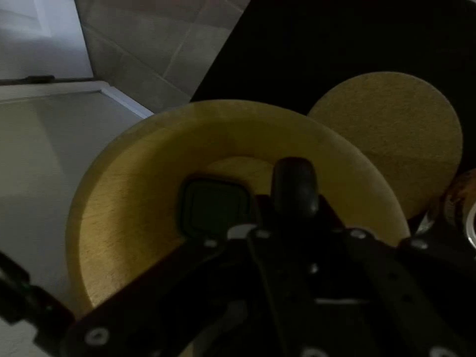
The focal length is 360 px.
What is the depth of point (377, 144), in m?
0.42
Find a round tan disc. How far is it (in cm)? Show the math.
Pixel: (385, 109)
Endpoints: (350, 78), (450, 182)
Size in pixels = sqrt((450 - 350)^2 + (182 - 78)^2) = 144 px
Real size: about 16.7 cm
Depth = focal length * real size / size in pixels = 360 * 16.7 / 144 = 41.8 cm
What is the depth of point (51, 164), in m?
0.66
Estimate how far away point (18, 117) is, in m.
0.74
